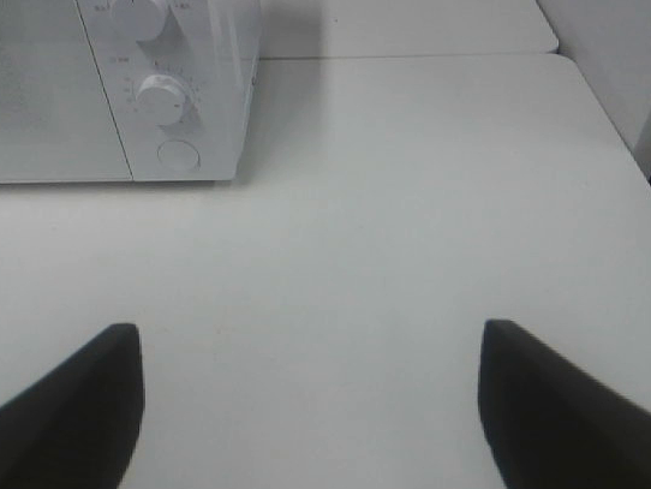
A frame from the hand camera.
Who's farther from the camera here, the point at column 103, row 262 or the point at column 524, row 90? the point at column 524, row 90
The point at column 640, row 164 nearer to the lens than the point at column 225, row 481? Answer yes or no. no
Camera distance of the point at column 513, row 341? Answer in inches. 4.4 inches
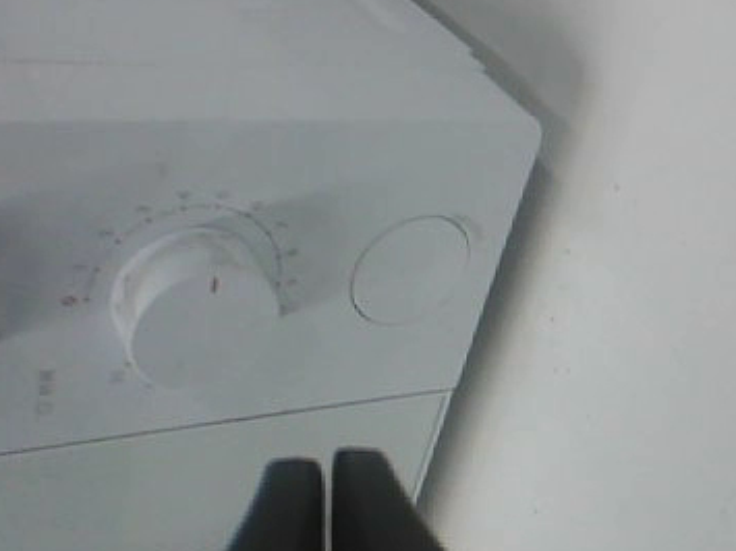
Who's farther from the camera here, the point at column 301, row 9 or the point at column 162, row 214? the point at column 301, row 9
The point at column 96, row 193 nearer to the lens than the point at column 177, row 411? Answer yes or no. yes
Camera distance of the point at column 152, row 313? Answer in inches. 9.1 inches
